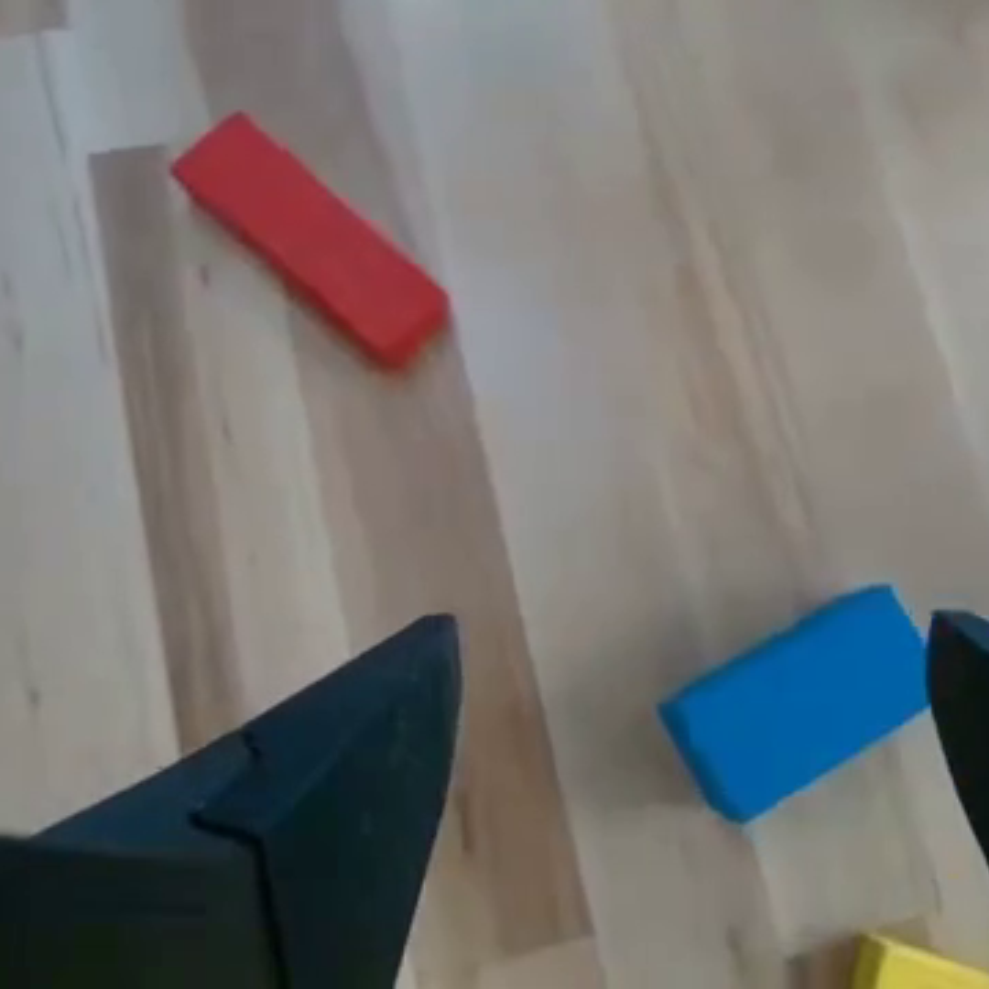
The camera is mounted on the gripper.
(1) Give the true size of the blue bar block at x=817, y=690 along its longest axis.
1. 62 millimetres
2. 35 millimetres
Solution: 1.
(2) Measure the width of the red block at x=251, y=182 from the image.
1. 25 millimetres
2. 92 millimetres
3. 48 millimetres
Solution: 1.
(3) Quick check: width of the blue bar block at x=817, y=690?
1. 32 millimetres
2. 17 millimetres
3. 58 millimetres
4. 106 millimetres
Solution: 1.
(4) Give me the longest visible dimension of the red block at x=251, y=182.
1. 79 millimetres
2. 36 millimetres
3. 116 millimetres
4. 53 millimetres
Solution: 1.
